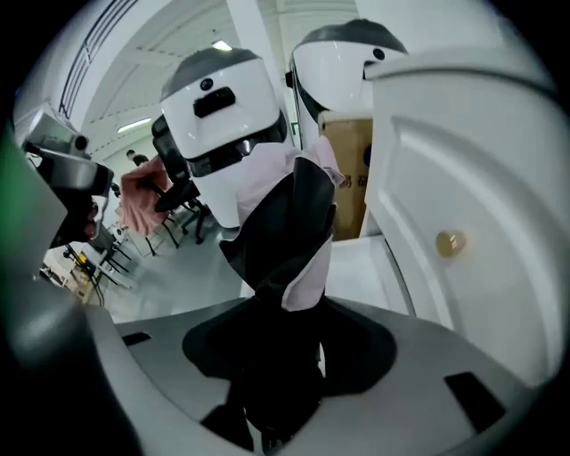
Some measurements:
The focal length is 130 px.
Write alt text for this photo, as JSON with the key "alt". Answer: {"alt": "Fisheye view of a gripper by pink and black fabric, with white and grey robot-like machines and a white cabinet door in a bright room"}
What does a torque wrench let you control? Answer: How tightly a fastener is turned
camera-to-point (x=363, y=231) minus camera-to-spot @ (x=285, y=232), in millimeters? Answer: approximately 273 mm
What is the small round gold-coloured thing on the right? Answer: It is a knob on a white panelled door.
Determine whether point (x=242, y=131) is positioned at a distance of less than 280 mm from the camera. Write 1 for yes and 0 for no. Answer: 0
does point (x=279, y=200) exceed 50 mm in distance from the camera
Write 1 for yes and 0 for no. Answer: 1
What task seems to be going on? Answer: Handling a piece of cloth
